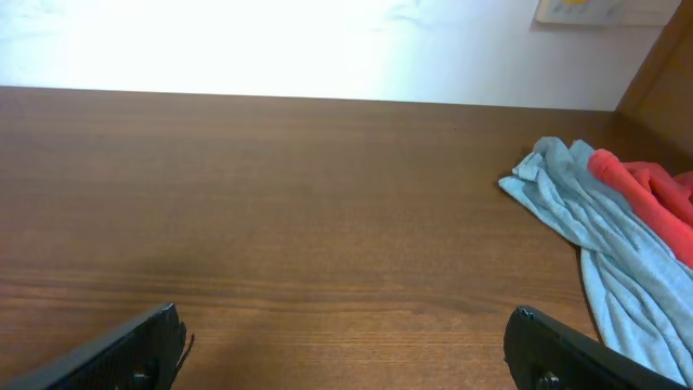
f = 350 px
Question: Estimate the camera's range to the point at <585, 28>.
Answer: 56.3cm

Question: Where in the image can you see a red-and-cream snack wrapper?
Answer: not in the image

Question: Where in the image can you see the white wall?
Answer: <271, 43>

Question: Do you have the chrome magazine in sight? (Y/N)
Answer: N

